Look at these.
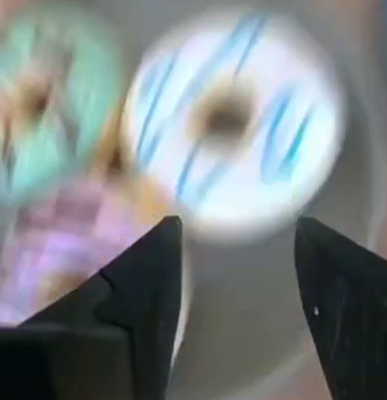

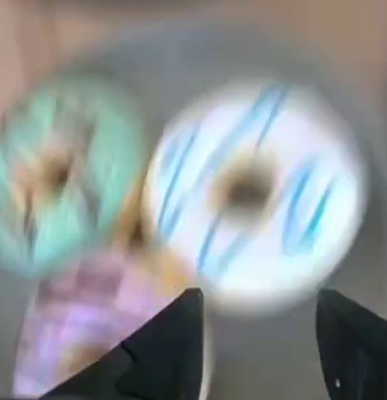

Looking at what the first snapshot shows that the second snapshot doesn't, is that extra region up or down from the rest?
down
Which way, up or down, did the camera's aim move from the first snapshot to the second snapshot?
up
